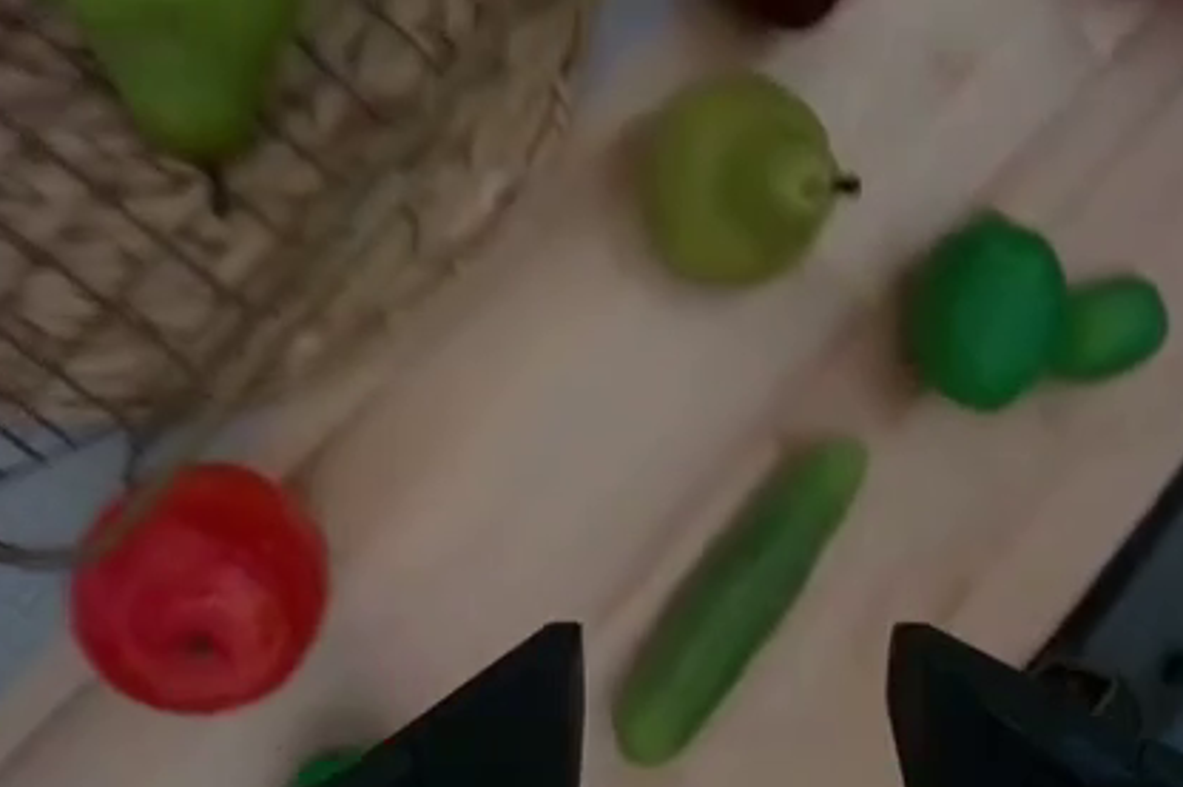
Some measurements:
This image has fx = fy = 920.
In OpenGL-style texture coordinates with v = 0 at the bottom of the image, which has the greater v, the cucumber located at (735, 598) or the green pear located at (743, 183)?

The green pear

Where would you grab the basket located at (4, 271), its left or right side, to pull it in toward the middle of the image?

Right

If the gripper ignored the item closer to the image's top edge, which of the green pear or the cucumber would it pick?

The cucumber

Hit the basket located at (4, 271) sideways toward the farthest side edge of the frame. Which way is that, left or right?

Right

